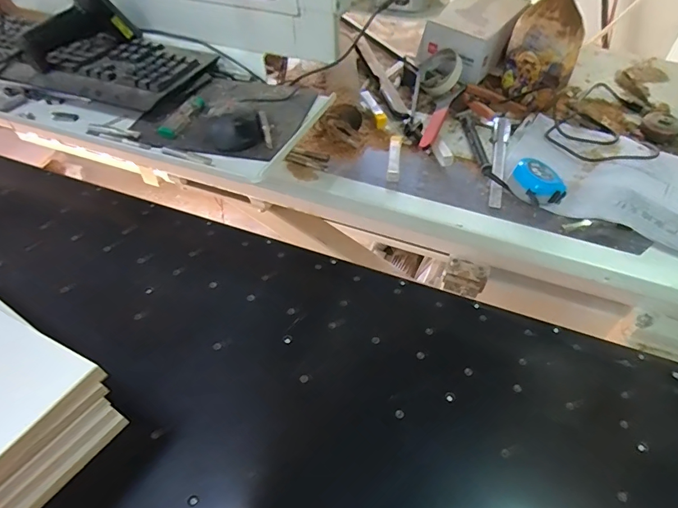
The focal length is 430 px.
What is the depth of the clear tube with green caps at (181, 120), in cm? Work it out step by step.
Edge pixels: (161, 137), (201, 97)
Real size ≈ 7.6 cm
Size in the image = √((201 - 161)² + (137 - 97)²) = 57 px
Depth = focal length · real size / size in the image = 430 · 7.6 / 57 = 57.3 cm
